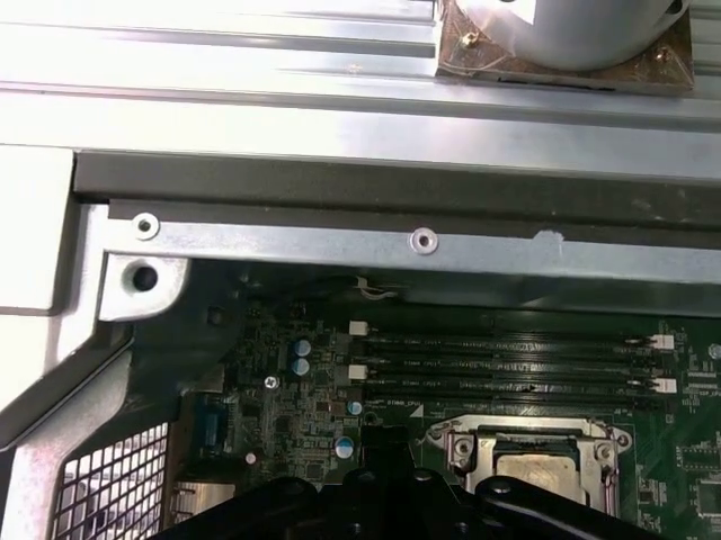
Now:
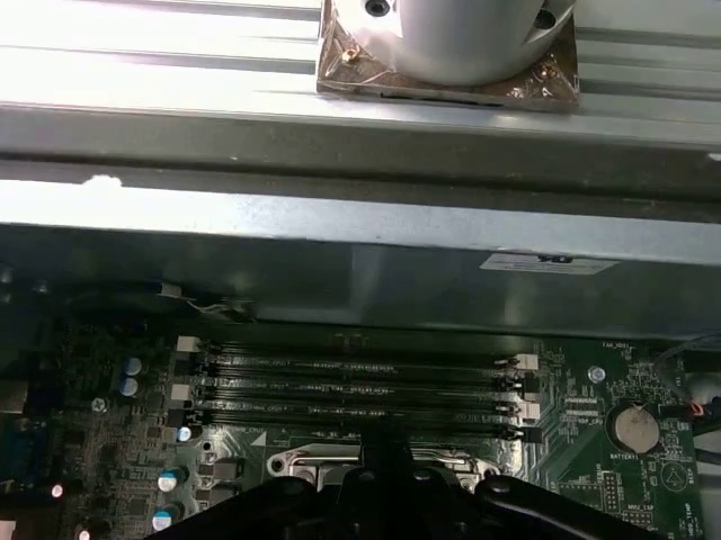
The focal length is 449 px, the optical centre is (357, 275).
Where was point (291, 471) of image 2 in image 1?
[450, 439]
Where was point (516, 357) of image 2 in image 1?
[651, 337]
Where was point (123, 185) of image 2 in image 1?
[561, 237]
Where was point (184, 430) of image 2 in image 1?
[355, 404]
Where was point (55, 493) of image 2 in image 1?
[249, 460]
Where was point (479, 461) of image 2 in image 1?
[614, 429]
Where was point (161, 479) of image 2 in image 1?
[339, 447]
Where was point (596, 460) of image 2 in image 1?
[716, 428]
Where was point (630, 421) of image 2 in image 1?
out of view
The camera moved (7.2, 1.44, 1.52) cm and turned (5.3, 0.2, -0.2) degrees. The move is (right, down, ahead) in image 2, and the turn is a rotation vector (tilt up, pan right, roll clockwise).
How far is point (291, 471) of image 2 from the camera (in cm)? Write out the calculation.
Same point in image 1: (450, 439)
Lens distortion: small
Corrected for the turn = (450, 439) rotated by (-5.3, -0.2, 0.2) degrees = (451, 488)
Disparity in x = 451 - 291 = 160 px
Pixels from centre = 451 - 357 = 94 px
Depth = (focal length * move right - pixels from centre * move ahead) / disparity = (449 * 7.2 - 94 * 1.52) / 160 = (3232.8 - 142.88) / 160 = 3089.92 / 160 = 19.3 cm
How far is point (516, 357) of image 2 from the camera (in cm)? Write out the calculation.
Same point in image 1: (651, 337)
Lens distortion: small
Corrected for the turn = (651, 337) rotated by (-5.3, -0.2, 0.2) degrees = (654, 381)
Disparity in x = 654 - 516 = 138 px
Pixels from centre = 654 - 357 = 297 px
Depth = (focal length * move right - pixels from centre * move ahead) / disparity = (449 * 7.2 - 297 * 1.52) / 138 = (3232.8 - 451.44) / 138 = 2781.36 / 138 = 20.2 cm
